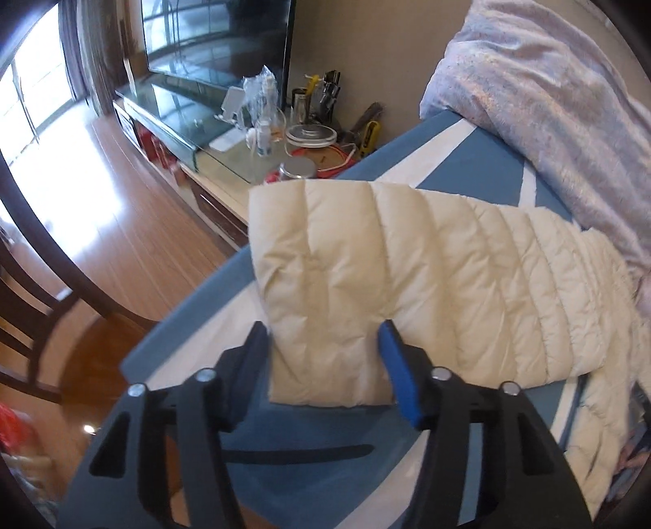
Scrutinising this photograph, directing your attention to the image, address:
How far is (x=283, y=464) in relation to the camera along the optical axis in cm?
10.3

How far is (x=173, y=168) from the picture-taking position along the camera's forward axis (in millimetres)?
841

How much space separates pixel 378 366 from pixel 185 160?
2.624 feet

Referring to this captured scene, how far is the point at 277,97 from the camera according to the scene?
56.1 centimetres

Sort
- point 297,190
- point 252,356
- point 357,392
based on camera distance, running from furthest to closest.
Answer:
point 297,190 > point 357,392 > point 252,356

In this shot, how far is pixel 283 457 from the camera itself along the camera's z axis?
0.105 m

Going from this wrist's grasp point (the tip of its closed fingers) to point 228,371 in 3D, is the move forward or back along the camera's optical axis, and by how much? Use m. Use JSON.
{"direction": "back", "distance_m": 0.052}

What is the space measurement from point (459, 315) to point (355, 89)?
0.688 meters

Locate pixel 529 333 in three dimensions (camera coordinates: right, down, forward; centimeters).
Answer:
(15.4, 5.0, 13.8)

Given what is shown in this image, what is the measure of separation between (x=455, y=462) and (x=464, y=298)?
0.395ft

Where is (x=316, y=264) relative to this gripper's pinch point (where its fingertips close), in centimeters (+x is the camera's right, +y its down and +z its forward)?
(-0.4, -3.6, 0.6)

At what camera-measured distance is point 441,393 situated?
6.7 cm

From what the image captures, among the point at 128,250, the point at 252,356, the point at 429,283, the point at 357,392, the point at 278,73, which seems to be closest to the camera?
the point at 252,356

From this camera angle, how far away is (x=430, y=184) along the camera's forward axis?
8.41 inches

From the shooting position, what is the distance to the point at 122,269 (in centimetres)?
86.5

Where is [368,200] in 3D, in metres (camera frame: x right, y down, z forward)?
(0.029, -0.045, 0.163)

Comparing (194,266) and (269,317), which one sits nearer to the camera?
(269,317)

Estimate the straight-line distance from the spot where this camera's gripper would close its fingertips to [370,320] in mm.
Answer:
26

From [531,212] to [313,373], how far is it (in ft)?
0.890

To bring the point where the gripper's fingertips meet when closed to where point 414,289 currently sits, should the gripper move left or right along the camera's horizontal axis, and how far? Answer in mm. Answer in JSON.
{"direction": "right", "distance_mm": 51}

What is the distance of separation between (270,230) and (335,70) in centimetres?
67.0

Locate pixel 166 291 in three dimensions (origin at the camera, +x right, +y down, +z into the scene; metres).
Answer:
(-0.643, 0.095, 0.873)

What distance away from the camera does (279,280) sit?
0.131 m

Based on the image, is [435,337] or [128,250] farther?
[128,250]

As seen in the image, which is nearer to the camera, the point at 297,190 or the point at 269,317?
the point at 269,317

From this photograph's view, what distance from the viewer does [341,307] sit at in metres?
0.129

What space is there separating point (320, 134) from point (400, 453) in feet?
2.310
